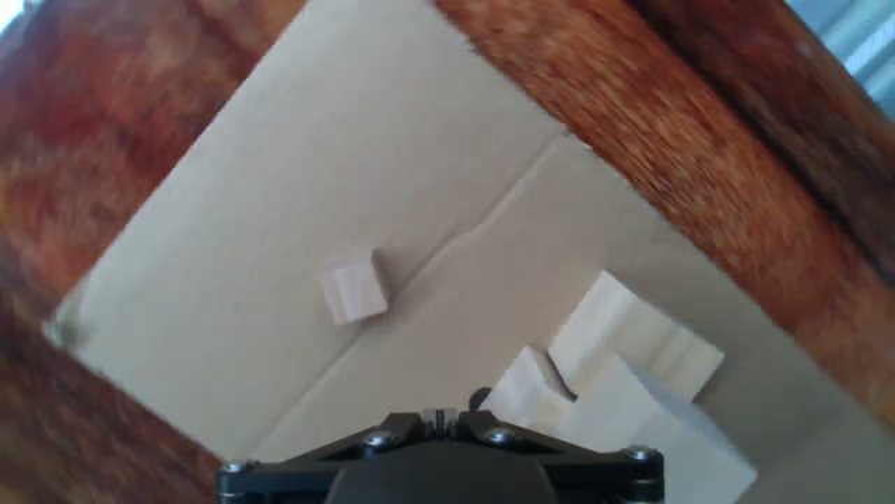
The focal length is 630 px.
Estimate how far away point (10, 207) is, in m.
0.358
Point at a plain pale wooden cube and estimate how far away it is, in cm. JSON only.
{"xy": [353, 284], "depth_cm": 34.1}
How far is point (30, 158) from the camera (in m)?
0.352
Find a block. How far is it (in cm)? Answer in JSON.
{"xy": [613, 324], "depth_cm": 33.7}
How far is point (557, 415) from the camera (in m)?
0.330
